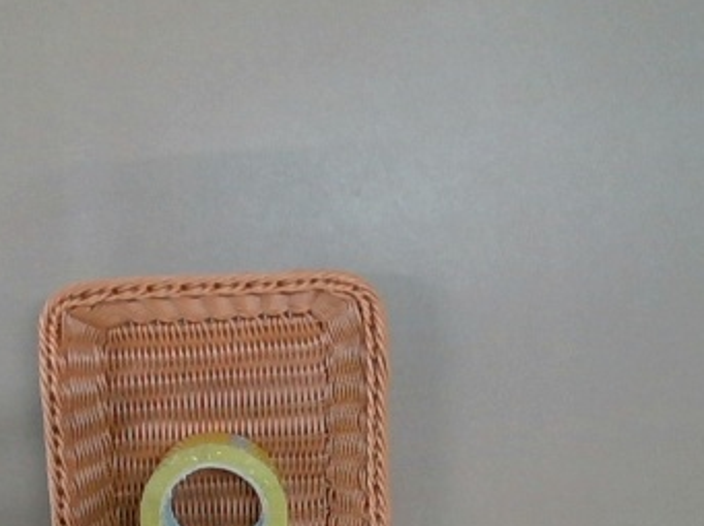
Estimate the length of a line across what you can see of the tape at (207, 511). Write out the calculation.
Physical size ≈ 10.9 cm
Edge pixels: (141, 511), (288, 511)
Size in pixels = 288 − 141 = 147 px
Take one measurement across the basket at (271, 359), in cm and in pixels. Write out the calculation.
Physical size ≈ 24.4 cm
Edge pixels: (52, 510), (386, 497)
Size in pixels = √((386 − 52)² + (510 − 497)²) = 334 px
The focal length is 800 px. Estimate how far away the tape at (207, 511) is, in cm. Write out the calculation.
Depth = focal length × physical size ÷ size in pixels = 800 × 10.9 ÷ 147 = 59.3 cm
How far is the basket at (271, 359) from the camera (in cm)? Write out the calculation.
Depth = focal length × physical size ÷ size in pixels = 800 × 24.4 ÷ 334 = 58.4 cm
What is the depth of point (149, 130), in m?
0.599
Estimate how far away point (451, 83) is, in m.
0.601
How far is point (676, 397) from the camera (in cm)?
63.8
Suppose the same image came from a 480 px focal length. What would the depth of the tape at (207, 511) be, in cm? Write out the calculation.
Depth = focal length × physical size ÷ size in pixels = 480 × 10.9 ÷ 147 = 35.6 cm
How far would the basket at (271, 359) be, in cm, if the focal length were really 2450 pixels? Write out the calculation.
Depth = focal length × physical size ÷ size in pixels = 2450 × 24.4 ÷ 334 = 179.0 cm
